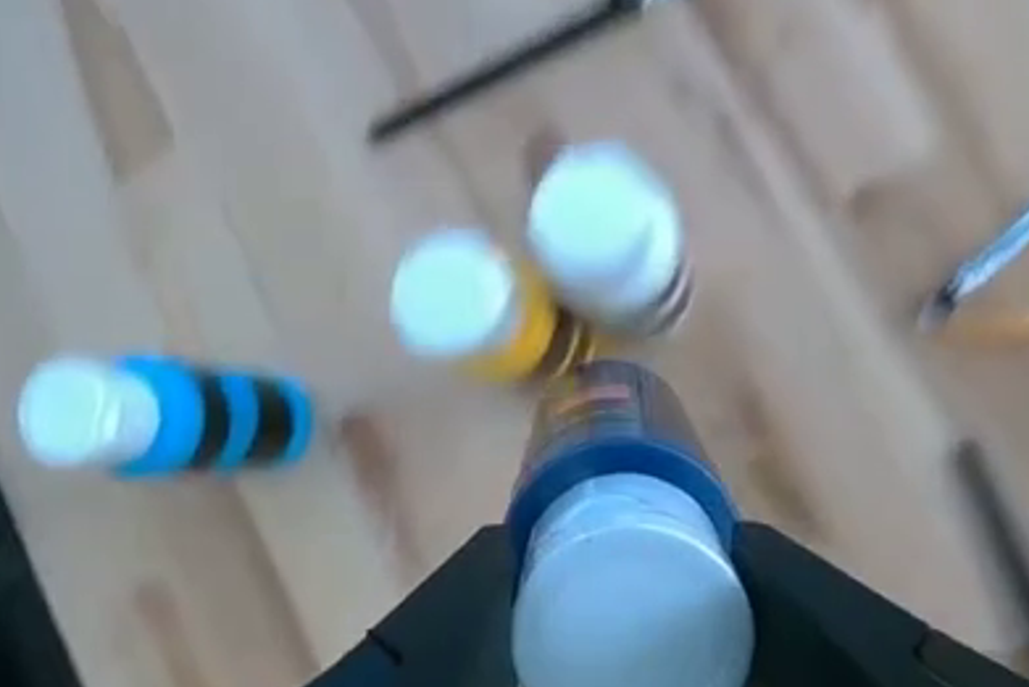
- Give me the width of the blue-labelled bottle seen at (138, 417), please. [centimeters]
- It's about 3.3 cm across.
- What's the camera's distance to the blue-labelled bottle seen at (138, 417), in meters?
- I'd estimate 0.222 m.
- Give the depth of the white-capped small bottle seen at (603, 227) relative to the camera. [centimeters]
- The white-capped small bottle seen at (603, 227) sits about 18.2 cm away.
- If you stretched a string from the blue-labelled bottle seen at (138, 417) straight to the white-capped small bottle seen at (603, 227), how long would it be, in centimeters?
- That's roughly 13.3 cm.
